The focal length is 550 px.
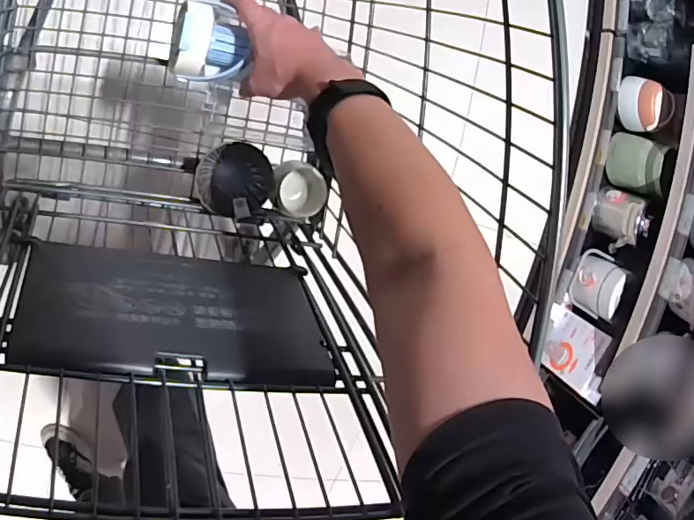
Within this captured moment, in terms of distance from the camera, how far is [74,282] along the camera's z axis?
0.41 m

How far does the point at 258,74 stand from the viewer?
1.635 feet

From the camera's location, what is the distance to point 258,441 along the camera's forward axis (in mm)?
1531

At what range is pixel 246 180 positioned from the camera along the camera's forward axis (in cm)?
63.9

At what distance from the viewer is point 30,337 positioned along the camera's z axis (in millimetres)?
344

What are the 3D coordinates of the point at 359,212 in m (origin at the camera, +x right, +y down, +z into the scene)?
(0.009, -0.032, 0.374)

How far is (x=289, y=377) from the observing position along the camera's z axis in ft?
1.38

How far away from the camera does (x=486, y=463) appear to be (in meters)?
0.24

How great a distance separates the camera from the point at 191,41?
500 mm

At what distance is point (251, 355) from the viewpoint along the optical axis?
0.42m
